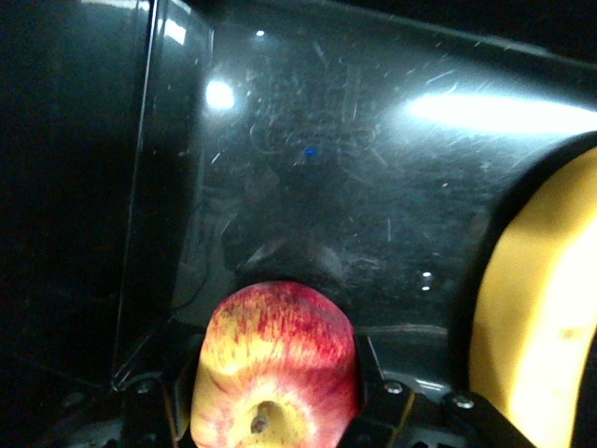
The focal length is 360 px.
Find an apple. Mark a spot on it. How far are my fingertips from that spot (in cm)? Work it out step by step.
Where the fingertips would meet: at (278, 364), depth ≈ 16.4 cm
Apple: at (276, 365), depth ≈ 12.1 cm
Forward = object depth - fingertip depth = 12.1 - 16.4 = -4.3 cm
Right of the fingertips ≈ 0.2 cm
Down from the fingertips ≈ -1.6 cm
Total distance = √(forward² + right² + down²) = √((-4.3)² + 0.2² + (-1.6)²) = 4.6 cm
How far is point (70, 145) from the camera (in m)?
0.13
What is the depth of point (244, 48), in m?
0.16
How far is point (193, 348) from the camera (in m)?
0.14
